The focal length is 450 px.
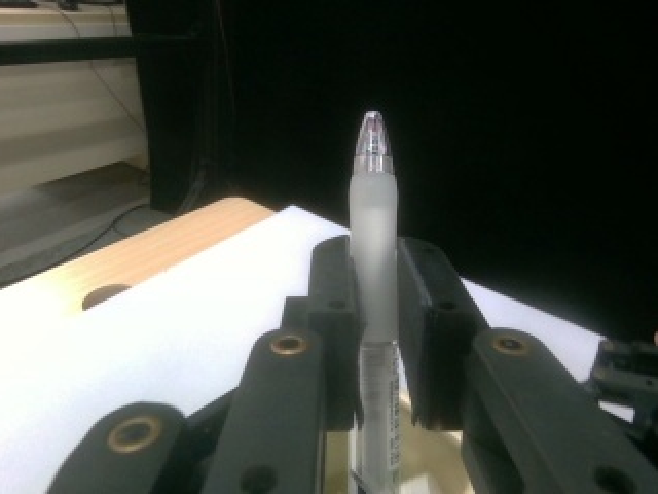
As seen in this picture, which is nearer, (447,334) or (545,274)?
(447,334)

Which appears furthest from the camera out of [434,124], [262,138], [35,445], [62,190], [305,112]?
[62,190]

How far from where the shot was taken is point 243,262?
45.9 centimetres

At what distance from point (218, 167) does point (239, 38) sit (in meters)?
0.419

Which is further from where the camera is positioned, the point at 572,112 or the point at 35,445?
the point at 572,112

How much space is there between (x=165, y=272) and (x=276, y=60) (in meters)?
0.818

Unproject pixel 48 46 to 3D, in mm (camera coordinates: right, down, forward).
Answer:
(-607, -434, 960)

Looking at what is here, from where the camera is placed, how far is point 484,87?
2.409 ft

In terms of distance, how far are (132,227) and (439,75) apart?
1.305 m

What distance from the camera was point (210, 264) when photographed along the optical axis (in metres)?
0.448

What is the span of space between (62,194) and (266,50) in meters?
1.188

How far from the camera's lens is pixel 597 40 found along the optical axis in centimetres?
61.0

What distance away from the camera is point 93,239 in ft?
5.178

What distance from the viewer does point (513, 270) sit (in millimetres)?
802

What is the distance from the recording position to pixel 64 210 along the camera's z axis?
1708 millimetres

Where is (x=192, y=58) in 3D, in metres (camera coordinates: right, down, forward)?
(-0.390, -0.537, 1.270)

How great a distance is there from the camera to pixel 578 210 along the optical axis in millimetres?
693

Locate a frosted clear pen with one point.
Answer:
(373, 268)
